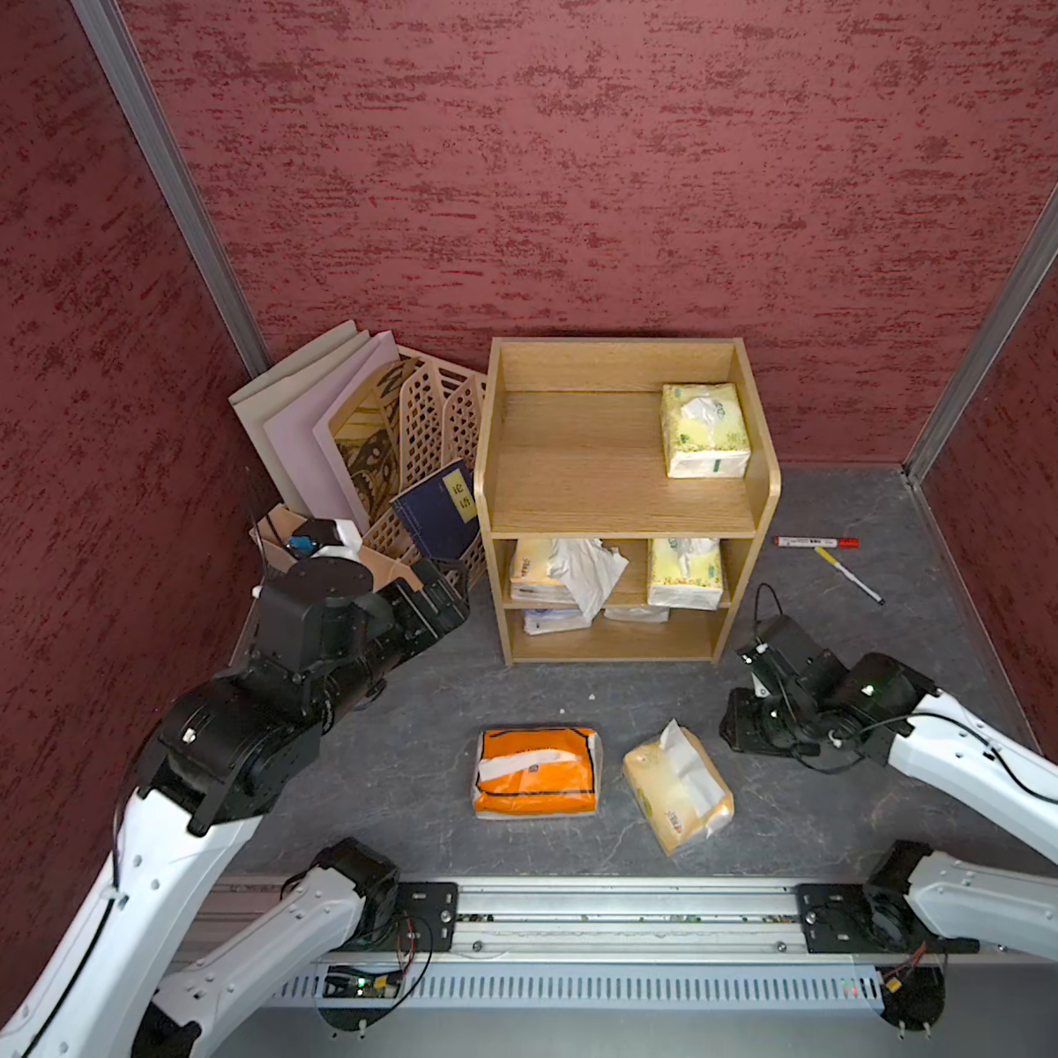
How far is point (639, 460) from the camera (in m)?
0.79
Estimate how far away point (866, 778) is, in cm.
86.8
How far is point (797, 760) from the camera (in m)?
0.66
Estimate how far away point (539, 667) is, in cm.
96.5
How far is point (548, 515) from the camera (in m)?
0.73
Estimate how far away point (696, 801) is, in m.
0.79
